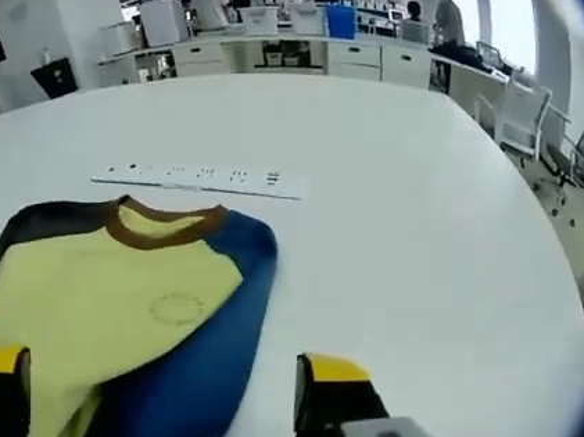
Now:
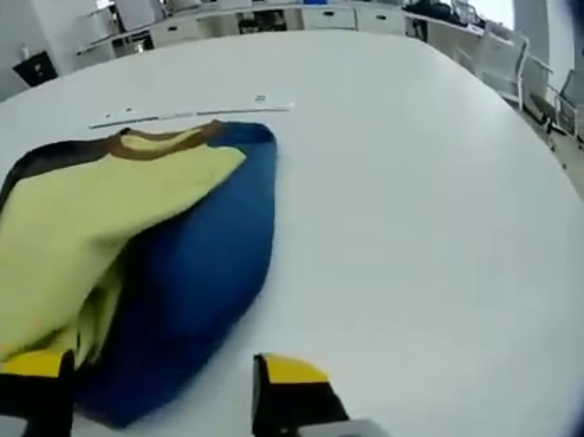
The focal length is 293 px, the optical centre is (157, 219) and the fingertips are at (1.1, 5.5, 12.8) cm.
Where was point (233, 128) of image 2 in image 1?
[236, 222]
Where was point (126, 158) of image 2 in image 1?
[121, 241]
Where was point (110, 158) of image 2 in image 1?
[105, 234]
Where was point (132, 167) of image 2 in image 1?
[126, 253]
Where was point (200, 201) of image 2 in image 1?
[186, 340]
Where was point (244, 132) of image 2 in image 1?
[246, 231]
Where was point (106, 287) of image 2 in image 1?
[82, 407]
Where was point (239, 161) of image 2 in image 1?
[234, 285]
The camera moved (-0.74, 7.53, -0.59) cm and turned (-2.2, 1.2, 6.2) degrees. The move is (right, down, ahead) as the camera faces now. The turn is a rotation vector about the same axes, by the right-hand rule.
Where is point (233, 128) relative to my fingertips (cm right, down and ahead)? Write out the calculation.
Match in image 1: (236, 222)
Lens distortion: too large to triangulate
Estimated depth ~ 28.3 cm
Right of the camera ~ 7.8 cm
Down from the camera ~ -9.4 cm
From the fingertips = (right, down, depth) - fingertips = (7.8, -9.4, 28.3) - (1.1, 5.5, 12.8) = (6.7, -14.9, 15.5) cm
Between the fingers? no
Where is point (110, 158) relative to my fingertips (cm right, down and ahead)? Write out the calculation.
Match in image 1: (105, 234)
Lens distortion: small
With the camera's turn undone = (105, 234) rotated by (2.2, -1.2, -6.2) degrees = (100, 229)
Parallax in y = 229 - 158 = 71 px
Pixels from centre = 229 - 219 = 10 px
Depth = (focal length * move down - pixels from centre * move ahead) / parallax = (293 * 7.53 - 10 * (-0.59)) / 71 = (2206.29 - (-5.9)) / 71 = 2212.19 / 71 = 31.2 cm
Right of the camera ~ -5.2 cm
Down from the camera ~ -6.7 cm
From the fingertips = (right, down, depth) - fingertips = (-5.2, -6.7, 31.2) - (1.1, 5.5, 12.8) = (-6.3, -12.2, 18.4) cm
Between the fingers? no
